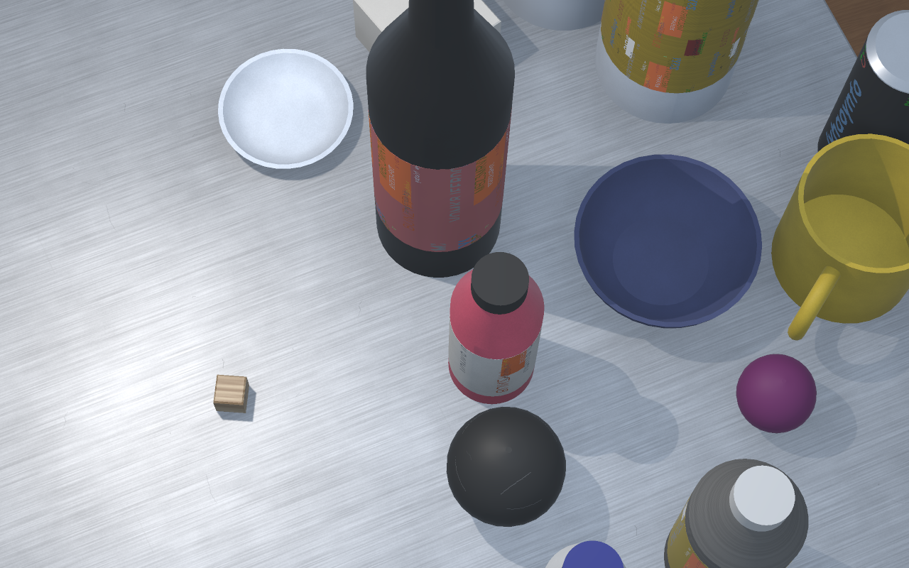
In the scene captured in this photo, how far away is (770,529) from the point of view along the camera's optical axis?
0.825 meters

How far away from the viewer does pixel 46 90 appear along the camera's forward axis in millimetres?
1057

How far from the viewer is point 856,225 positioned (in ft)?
3.366

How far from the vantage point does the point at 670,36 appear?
0.958m

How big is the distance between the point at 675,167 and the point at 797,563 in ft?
0.799

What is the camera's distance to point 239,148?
1026 mm

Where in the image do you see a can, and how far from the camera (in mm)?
(875, 86), 930 mm

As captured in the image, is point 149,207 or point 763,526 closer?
point 763,526

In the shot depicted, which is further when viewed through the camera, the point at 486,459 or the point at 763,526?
the point at 486,459

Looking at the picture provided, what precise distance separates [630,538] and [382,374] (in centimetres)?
17.3

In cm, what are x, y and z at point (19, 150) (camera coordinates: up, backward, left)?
(8.3, -104.1, 27.0)

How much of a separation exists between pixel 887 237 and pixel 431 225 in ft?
0.947

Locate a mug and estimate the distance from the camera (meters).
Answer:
(853, 227), 1.025 meters

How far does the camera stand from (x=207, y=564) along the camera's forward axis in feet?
3.106

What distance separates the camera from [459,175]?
2.901ft

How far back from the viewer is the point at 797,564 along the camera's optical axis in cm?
95.1

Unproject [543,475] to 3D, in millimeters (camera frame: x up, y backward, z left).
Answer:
(-104, -909, -48)

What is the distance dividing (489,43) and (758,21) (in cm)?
31.9
